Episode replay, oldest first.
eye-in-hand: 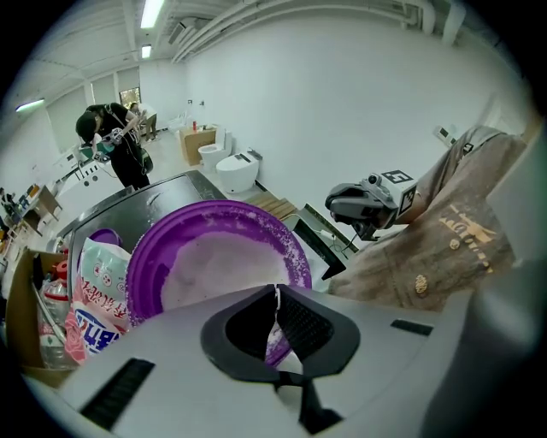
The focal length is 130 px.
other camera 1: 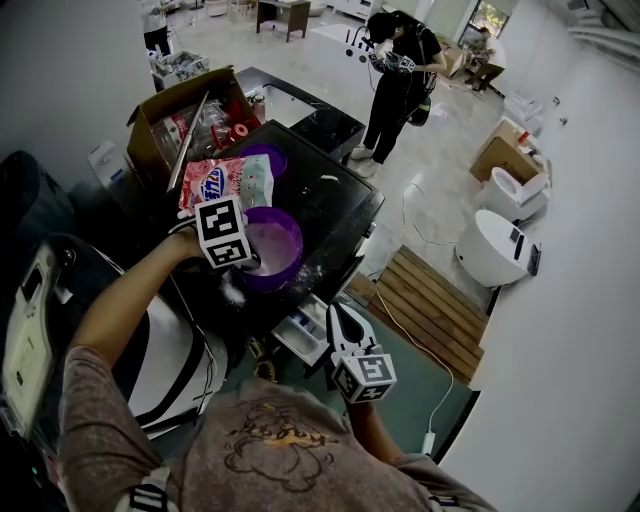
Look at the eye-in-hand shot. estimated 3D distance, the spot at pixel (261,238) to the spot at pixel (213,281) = 0.08 meters
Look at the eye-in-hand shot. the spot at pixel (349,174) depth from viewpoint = 1.11 meters
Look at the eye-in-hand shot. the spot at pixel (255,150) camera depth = 1.85 meters
